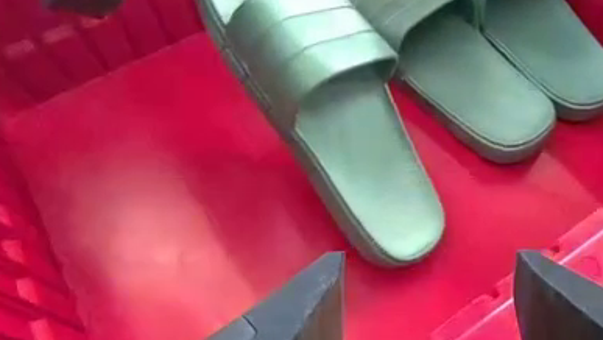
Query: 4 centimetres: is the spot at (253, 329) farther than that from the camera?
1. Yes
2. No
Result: 1.
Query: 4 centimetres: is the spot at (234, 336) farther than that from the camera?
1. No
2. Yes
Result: 2.
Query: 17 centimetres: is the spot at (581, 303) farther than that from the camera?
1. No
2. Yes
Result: 1.
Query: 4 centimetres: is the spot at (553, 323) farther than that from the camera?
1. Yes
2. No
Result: 1.
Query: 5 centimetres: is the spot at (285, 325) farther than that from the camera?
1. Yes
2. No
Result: 1.
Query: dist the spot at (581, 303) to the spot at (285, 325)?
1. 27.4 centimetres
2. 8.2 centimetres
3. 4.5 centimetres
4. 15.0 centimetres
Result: 3.
